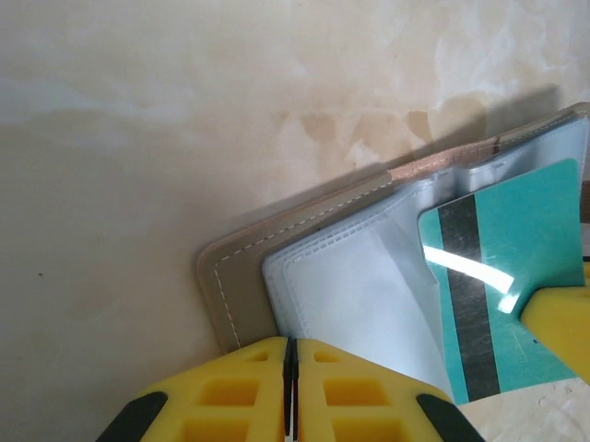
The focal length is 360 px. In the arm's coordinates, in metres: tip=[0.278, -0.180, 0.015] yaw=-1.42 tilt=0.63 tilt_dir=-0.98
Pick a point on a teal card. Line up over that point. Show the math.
Teal card: pixel (517, 248)
Spot straight below the gripper: (282, 348)
Offset right in the image: about 0.078 m
Offset up in the image: about 0.022 m
Image right, in the arm's axes = (cos(yaw), sin(yaw)) = (cos(-1.42), sin(-1.42)) = (0.150, -0.989)
Image up, in the arm's axes = (-sin(yaw), cos(yaw)) = (0.989, 0.150)
Move = offset right * image right + offset up * image up = 0.078 * (0.150, -0.989) + 0.022 * (0.989, 0.150) = (0.033, -0.074) m
New position = tip + move = (0.278, -0.180) + (0.033, -0.074) = (0.311, -0.254) m
Distance to move = sqrt(0.033^2 + (-0.074)^2) = 0.081 m
Lined up to begin with (within 0.02 m)? 0.081 >= 0.02, so no
